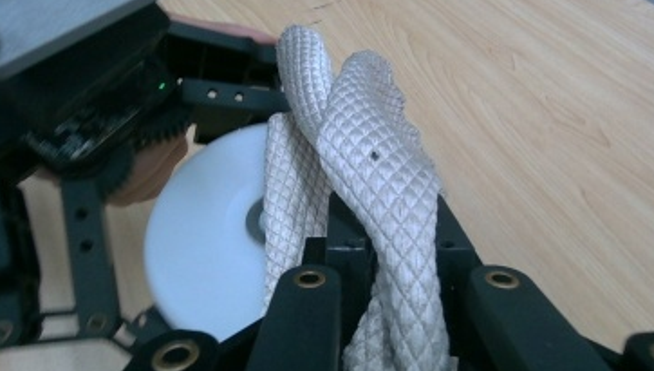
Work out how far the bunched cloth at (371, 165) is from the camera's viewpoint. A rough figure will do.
9 cm

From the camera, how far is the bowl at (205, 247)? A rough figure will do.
11 cm

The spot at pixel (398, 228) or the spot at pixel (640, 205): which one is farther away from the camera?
the spot at pixel (640, 205)

